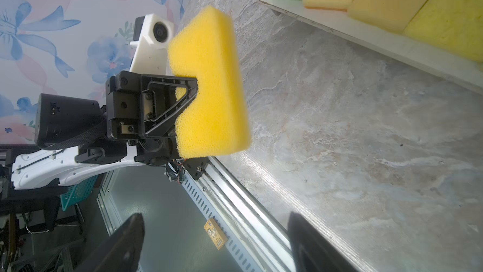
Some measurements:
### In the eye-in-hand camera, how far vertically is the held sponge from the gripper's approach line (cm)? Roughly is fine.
5 centimetres up.

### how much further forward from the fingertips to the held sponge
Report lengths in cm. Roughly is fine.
Approx. 9 centimetres.

